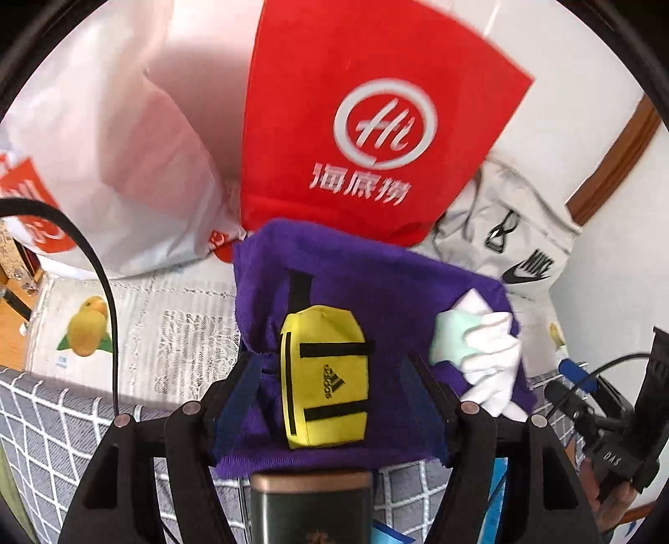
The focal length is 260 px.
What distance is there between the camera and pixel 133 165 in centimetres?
11.1

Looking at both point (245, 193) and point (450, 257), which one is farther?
point (450, 257)

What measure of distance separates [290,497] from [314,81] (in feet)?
0.898

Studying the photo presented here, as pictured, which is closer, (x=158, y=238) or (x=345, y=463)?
(x=345, y=463)

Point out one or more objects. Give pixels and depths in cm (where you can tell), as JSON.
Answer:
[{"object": "white plastic bag", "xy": [117, 146]}, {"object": "purple towel", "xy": [376, 285], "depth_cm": 28.2}, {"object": "white glove", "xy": [494, 359], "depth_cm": 22.5}, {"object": "red paper bag", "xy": [368, 125], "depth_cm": 17.3}, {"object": "small yellow pouch", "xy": [324, 376], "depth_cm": 18.5}, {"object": "grey checkered cloth", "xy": [42, 439]}]

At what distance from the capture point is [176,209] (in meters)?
0.177

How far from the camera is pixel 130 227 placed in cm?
14.3

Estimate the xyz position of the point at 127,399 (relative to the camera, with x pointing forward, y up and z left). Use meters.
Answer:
(0.153, -0.093, 0.174)

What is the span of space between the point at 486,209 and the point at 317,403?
304 millimetres

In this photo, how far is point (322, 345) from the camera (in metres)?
0.192

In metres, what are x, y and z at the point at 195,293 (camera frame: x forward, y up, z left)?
(0.224, -0.003, 0.131)

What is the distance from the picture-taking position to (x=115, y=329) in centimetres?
17.2

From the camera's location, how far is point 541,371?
30.2 centimetres

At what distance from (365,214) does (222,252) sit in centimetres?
15.6

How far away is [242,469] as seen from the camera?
12.2cm

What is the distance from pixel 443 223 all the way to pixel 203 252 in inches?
11.91

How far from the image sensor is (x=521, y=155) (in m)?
0.317

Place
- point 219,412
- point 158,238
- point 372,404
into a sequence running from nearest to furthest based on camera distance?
point 219,412 → point 158,238 → point 372,404
